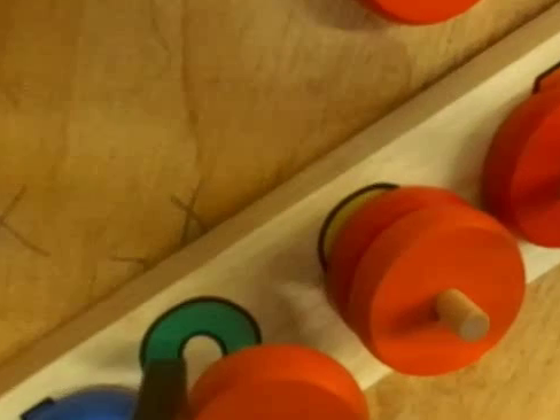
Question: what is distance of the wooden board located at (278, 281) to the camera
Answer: ~0.18 metres.

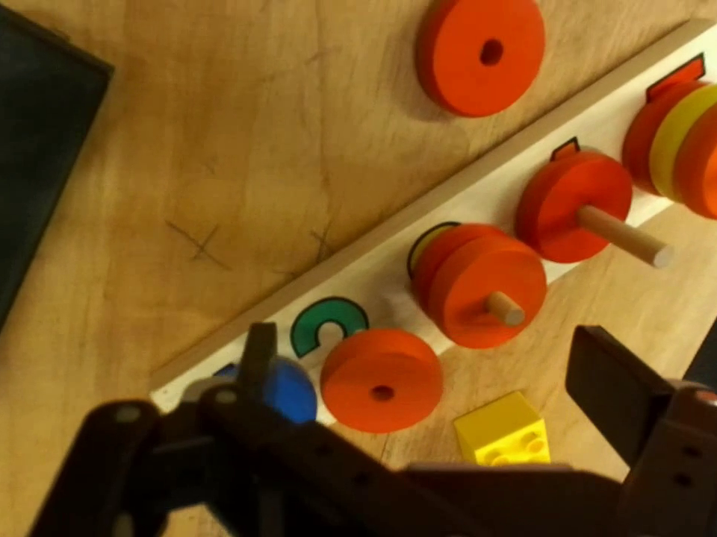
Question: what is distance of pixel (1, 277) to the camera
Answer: ~0.14 metres.

